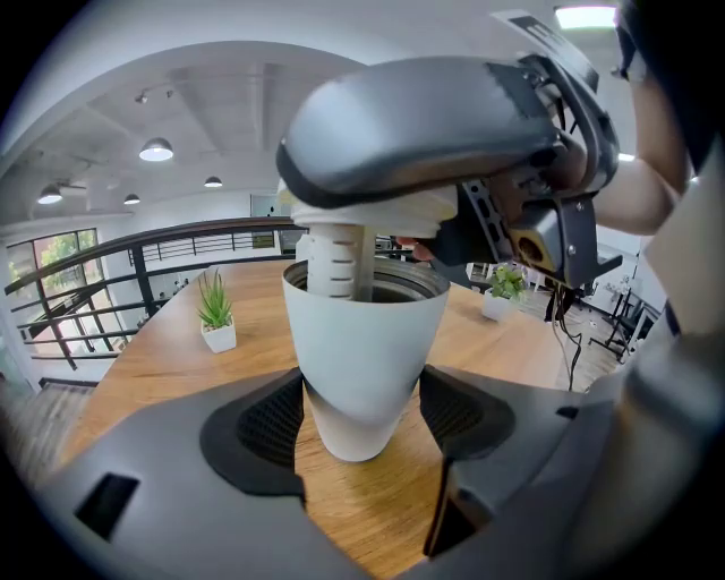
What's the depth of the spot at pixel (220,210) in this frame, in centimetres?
400.8
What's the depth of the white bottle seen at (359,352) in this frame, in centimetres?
5.6
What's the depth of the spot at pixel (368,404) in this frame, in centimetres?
6.8
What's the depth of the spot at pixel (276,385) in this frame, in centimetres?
6.3
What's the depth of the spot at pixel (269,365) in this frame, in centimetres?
22.1
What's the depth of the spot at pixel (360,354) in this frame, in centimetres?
5.6
